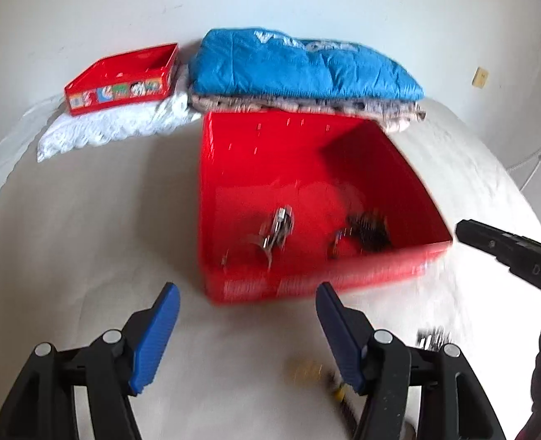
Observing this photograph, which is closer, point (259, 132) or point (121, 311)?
point (121, 311)

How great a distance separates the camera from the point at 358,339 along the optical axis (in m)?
0.074

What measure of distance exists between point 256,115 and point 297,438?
0.360m

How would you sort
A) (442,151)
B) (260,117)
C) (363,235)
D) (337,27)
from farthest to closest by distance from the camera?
(337,27)
(442,151)
(260,117)
(363,235)

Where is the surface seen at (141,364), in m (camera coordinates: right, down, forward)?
(-0.038, 0.044, 0.061)

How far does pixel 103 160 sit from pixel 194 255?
0.237 m

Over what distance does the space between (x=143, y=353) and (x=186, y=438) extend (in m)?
0.153

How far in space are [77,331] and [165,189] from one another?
0.653 ft

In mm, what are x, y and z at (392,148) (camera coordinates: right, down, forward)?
(167, -97, 310)

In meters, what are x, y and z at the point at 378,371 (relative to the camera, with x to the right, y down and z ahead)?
(0.033, 0.044, 0.061)

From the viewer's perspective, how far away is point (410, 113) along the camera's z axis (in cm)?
47.2

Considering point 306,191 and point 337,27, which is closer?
point 306,191

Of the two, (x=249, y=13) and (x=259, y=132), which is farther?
(x=249, y=13)

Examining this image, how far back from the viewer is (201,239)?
0.189 meters

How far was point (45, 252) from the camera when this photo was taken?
0.217 metres

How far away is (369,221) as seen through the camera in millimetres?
301

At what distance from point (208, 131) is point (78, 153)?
0.249 metres

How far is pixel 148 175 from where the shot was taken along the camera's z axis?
312mm

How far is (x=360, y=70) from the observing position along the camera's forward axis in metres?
0.401

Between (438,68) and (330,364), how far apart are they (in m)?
0.979

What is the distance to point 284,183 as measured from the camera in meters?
0.329

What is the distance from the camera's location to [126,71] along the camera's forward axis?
523mm

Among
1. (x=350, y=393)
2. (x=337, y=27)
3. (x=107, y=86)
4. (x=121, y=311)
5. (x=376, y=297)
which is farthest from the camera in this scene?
(x=337, y=27)
